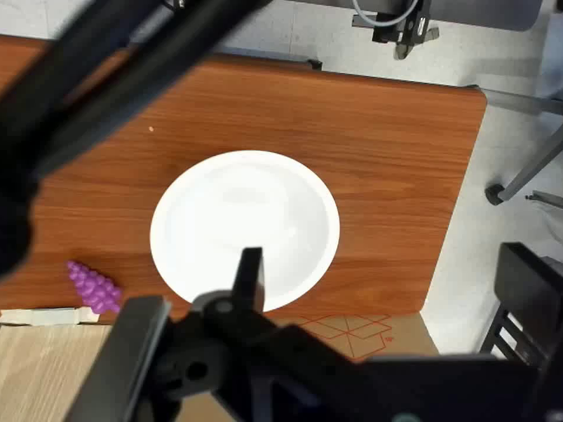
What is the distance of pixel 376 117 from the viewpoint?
1.668 feet

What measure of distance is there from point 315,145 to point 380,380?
45.0 centimetres

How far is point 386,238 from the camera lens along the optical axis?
589 mm

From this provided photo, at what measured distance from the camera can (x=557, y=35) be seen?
1225 mm

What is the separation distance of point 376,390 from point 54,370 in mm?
568

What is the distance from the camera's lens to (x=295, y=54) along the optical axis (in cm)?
116.1

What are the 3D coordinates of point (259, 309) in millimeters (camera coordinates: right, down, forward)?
(-7, 31, 134)

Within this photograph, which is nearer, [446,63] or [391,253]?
[391,253]

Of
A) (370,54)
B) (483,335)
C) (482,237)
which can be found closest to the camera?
(370,54)

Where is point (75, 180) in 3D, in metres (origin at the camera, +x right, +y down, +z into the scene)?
(-0.229, -0.034, 0.498)

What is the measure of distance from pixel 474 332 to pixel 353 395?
186.3cm

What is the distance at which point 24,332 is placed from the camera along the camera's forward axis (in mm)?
570

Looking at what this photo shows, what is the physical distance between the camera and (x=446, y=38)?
1.194 meters

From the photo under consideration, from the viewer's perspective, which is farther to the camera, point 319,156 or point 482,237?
point 482,237

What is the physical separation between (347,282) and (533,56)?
1074 millimetres

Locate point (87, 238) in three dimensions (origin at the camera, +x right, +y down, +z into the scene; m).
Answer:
(-0.232, 0.033, 0.532)

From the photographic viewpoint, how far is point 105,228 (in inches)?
20.83

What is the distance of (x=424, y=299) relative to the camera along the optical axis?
0.648m

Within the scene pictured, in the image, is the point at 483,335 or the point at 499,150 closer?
the point at 499,150

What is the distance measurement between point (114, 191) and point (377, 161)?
31.7cm

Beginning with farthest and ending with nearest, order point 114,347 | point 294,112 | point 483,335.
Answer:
point 483,335, point 294,112, point 114,347

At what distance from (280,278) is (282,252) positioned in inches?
1.32

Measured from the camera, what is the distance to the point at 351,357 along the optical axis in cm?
58.9
